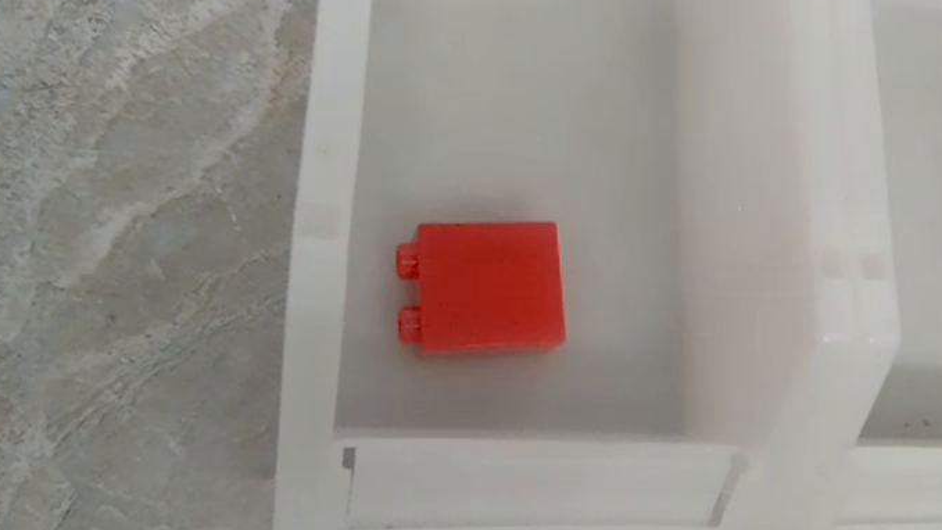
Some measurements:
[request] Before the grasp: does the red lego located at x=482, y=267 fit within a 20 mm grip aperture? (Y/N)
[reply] N
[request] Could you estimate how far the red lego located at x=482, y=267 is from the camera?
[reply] 245 mm
